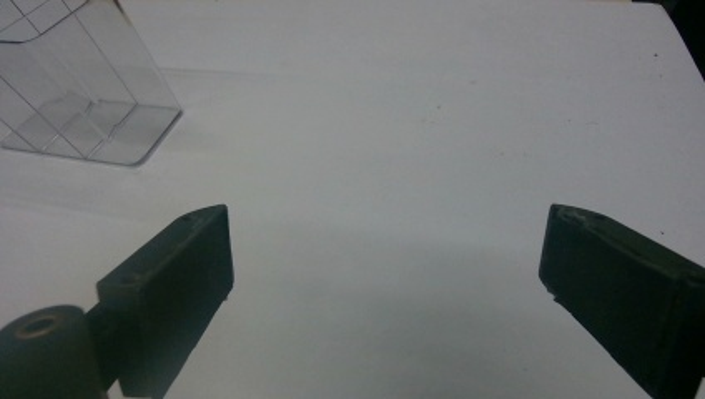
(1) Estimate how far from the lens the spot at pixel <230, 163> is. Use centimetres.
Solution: I'd estimate 22 centimetres.
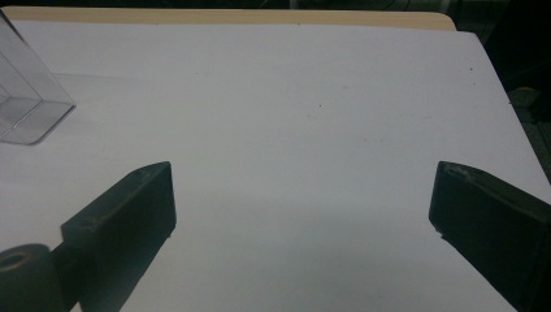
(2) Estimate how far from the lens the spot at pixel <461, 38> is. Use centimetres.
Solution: I'd estimate 30 centimetres.
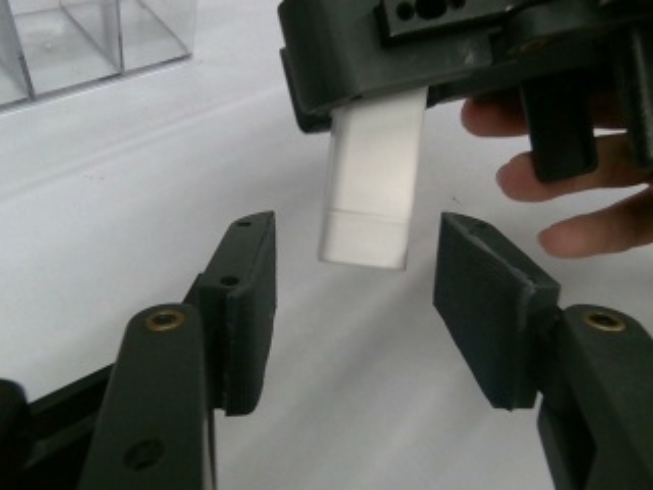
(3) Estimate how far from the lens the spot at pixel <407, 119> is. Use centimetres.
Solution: I'd estimate 9 centimetres.
